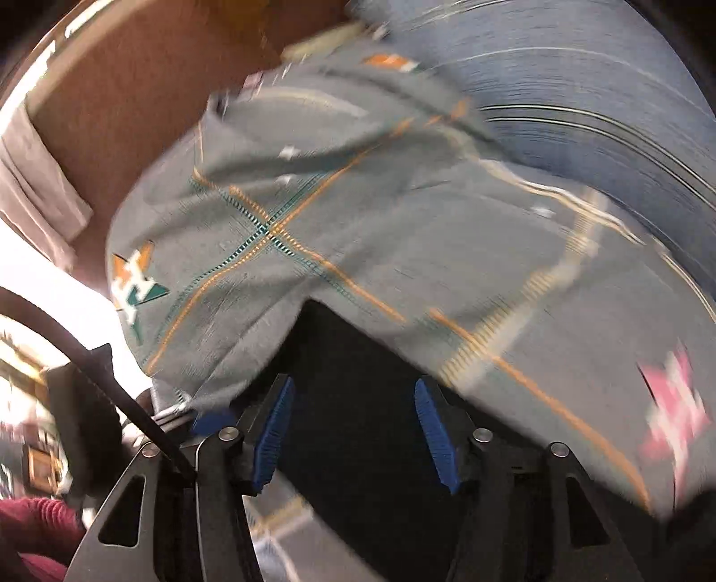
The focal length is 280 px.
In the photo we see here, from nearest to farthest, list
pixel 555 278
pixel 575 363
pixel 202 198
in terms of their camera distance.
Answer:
pixel 575 363 < pixel 555 278 < pixel 202 198

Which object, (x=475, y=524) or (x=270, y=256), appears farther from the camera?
(x=270, y=256)

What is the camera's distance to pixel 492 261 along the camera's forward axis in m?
0.20

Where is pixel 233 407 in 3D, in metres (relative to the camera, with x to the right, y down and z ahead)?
(-0.103, 0.085, 0.208)

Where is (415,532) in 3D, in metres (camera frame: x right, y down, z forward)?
(0.037, 0.133, 0.120)

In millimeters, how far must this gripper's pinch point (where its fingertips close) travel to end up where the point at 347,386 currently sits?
59

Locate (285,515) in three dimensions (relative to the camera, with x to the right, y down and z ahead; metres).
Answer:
(-0.050, 0.151, 0.153)

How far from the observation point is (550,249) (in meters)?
0.18

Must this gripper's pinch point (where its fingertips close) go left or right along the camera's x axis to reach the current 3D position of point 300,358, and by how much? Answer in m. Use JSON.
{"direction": "left", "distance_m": 0.043}

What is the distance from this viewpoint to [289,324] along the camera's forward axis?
228 mm

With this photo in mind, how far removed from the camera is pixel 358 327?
0.21 m

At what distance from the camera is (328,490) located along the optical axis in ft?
0.50

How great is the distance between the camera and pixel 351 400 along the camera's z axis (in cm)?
17.9

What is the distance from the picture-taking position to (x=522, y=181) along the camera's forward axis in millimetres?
232

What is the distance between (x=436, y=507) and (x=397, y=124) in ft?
0.99

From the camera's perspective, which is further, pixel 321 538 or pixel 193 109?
pixel 193 109

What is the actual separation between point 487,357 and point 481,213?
140 millimetres

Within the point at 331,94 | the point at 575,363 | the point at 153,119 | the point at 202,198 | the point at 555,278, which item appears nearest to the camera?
the point at 575,363

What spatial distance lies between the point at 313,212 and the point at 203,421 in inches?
7.91

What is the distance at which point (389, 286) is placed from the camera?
0.721ft

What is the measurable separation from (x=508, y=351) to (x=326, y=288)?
5.88 inches

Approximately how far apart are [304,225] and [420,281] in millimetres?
110

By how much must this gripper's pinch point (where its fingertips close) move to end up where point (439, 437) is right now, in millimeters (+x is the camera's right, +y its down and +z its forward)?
(28, 7, -47)

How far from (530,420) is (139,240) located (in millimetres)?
361

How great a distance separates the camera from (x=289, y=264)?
0.23m

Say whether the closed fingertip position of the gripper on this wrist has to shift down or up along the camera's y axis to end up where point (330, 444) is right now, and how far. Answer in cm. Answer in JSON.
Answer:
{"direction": "down", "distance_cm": 5.6}

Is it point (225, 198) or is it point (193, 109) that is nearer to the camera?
point (225, 198)
